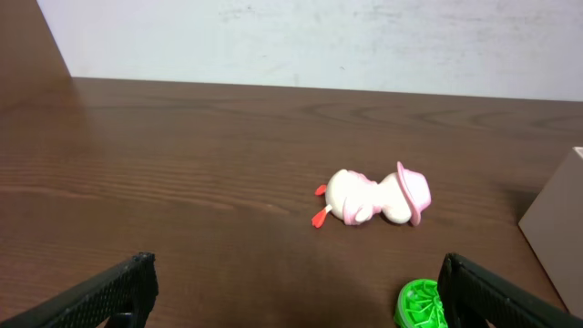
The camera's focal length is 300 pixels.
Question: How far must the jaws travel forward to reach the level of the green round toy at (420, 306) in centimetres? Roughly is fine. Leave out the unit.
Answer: 8

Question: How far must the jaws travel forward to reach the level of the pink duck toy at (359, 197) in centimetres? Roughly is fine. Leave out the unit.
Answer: 18

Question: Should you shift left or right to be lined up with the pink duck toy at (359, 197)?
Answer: right

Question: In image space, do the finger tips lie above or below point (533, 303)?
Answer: above

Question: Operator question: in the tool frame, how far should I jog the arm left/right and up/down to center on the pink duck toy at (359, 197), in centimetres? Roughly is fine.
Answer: right: 7, down: 9

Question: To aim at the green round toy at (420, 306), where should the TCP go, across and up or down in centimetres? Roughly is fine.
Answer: right: 10, down: 12

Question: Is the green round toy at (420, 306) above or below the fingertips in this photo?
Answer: below

